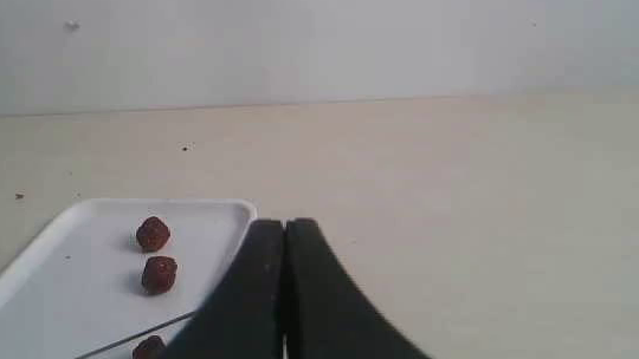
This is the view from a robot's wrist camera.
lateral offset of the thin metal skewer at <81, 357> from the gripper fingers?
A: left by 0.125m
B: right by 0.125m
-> A
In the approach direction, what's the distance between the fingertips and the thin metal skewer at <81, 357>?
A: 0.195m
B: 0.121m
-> A
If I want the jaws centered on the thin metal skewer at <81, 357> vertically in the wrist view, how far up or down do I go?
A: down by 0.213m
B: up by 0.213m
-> A
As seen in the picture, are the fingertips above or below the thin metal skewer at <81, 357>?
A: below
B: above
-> B
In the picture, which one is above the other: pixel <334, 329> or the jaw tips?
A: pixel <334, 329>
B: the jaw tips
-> B
